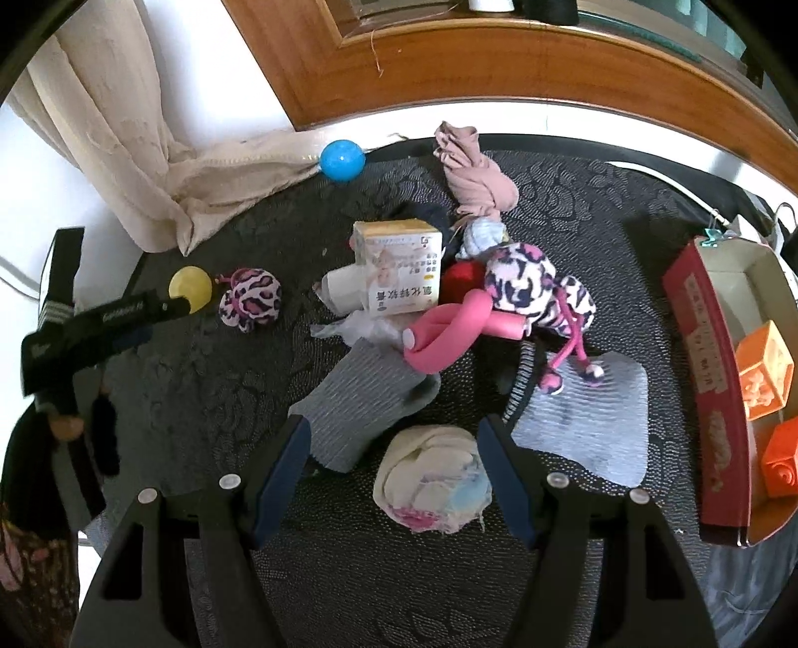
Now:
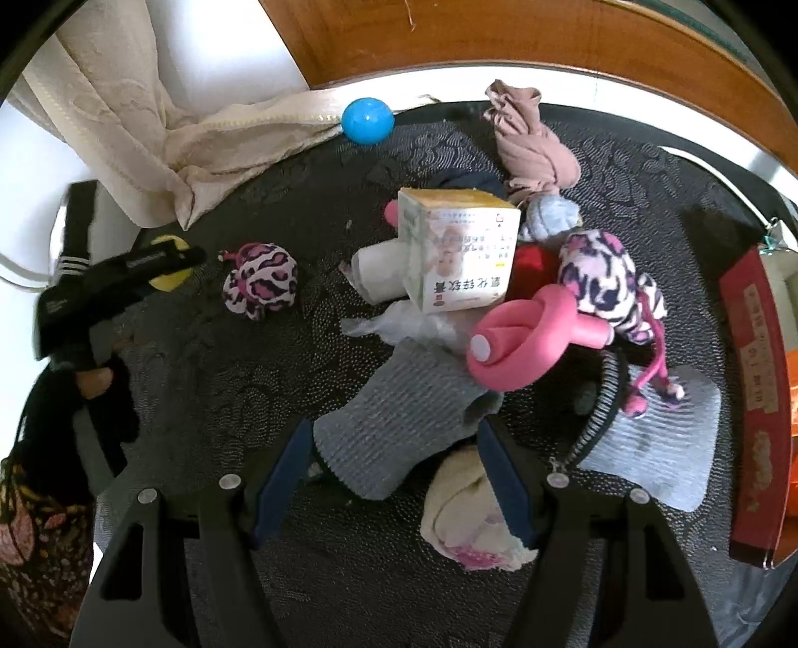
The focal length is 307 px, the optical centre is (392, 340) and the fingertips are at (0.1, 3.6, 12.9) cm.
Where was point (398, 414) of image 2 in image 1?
[350, 395]
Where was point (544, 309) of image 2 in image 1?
[460, 308]
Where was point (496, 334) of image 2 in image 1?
[418, 328]
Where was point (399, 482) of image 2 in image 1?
[356, 457]
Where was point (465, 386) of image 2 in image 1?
[404, 372]
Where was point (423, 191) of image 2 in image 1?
[373, 222]
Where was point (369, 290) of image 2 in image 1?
[337, 304]
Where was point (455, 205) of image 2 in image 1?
[388, 232]
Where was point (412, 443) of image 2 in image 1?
[361, 419]
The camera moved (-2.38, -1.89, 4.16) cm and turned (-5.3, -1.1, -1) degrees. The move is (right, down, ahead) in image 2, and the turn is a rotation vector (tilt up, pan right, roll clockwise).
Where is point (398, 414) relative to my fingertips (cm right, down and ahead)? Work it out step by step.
Same point in image 1: (350, 395)
Lens distortion: small
Corrected for the turn = (350, 395) rotated by (5.3, 1.1, 1) degrees = (356, 365)
Parallax in y = 365 - 414 = -49 px
Pixels from centre = 365 - 340 = 25 px
Depth = (focal length × move down - pixels from centre × move ahead) / parallax = (307 × (-1.89) - 25 × 4.16) / (-49) = (-580.23 - 104) / (-49) = -684.23 / (-49) = 14.0 cm
Right of the camera = (x - centre x) × depth / focal length = (398 - 392) × 14.0 / 307 = 0.3 cm
Down from the camera = (y - centre y) × depth / focal length = (414 - 340) × 14.0 / 307 = 3.4 cm
Offset = (right, down, depth) - fingertips = (0.3, 3.4, 14.0) - (0.1, 3.6, 12.9) = (0.2, -0.2, 1.1) cm
Is that point where the fingertips would close? maybe
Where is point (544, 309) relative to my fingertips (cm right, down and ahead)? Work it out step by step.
Same point in image 1: (460, 308)
Lens distortion: too large to triangulate
Depth ≈ 11.8 cm
Right of the camera ≈ 6.4 cm
Down from the camera ≈ -1.3 cm
Offset = (right, down, depth) - fingertips = (6.4, -1.3, 11.8) - (0.1, 3.6, 12.9) = (6.3, -4.9, -1.1) cm
Is that point where the fingertips would close? no
